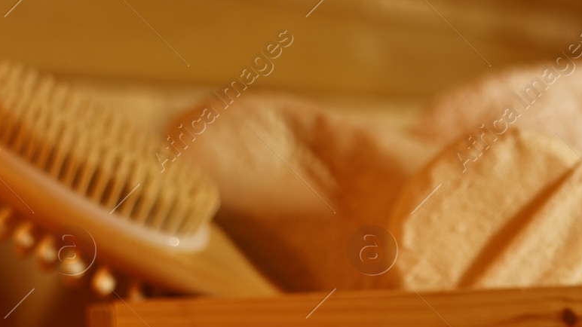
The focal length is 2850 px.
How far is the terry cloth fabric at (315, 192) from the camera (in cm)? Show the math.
Opposite edges: (174, 144), (430, 146)
Actual size: about 10.7 cm
Apparent size = sqrt((430 - 174)^2 + (146 - 144)^2) = 256 px
Distance = focal length * actual size / apparent size = 2850 * 10.7 / 256 = 119.1 cm
